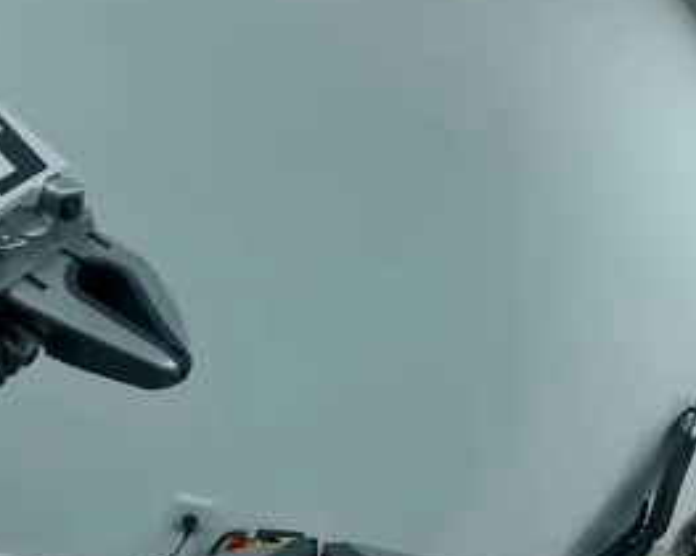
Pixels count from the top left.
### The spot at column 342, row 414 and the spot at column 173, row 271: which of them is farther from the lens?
The spot at column 342, row 414

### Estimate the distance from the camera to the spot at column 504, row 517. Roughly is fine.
110cm

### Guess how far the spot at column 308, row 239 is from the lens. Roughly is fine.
74cm

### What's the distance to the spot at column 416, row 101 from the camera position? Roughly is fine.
74cm

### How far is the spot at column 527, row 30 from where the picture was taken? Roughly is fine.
77cm

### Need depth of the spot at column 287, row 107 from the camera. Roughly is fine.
68cm

